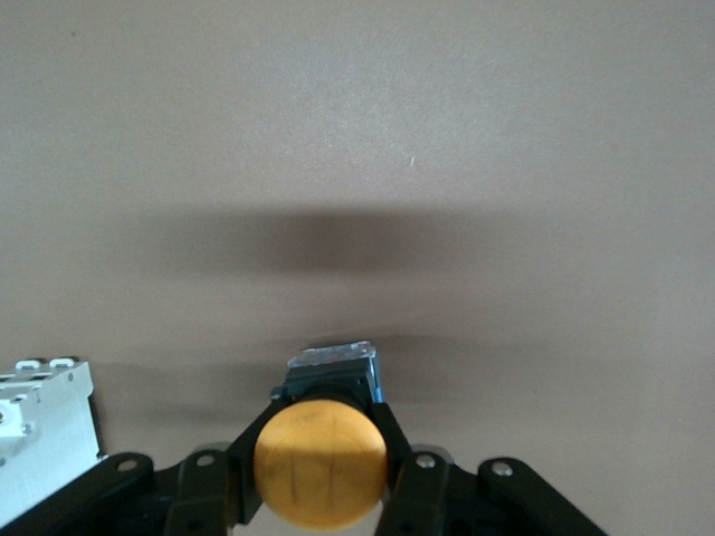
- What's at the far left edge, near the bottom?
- A white bracket-like part with holes
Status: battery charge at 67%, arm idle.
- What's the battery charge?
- The battery charge is at 67%.
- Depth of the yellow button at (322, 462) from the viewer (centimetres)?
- ~12.1cm
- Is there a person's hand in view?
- No, none visible
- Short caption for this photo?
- Gripper above a plain beige surface
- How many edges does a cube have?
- Twelve
